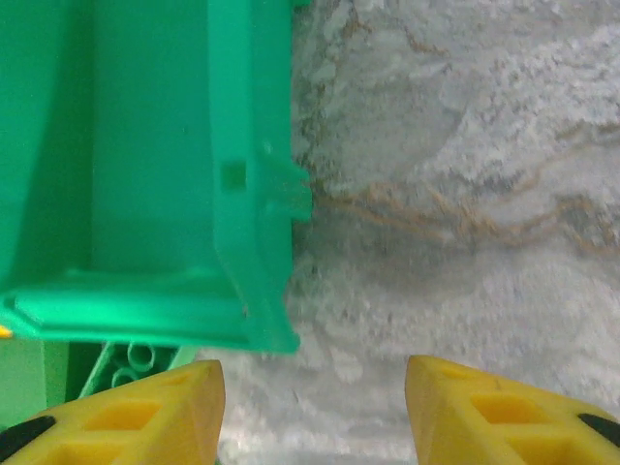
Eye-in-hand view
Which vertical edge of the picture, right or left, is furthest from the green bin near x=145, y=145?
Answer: right
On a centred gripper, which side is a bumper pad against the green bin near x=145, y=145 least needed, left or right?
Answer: right
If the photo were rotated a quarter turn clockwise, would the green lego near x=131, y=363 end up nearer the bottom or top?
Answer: top
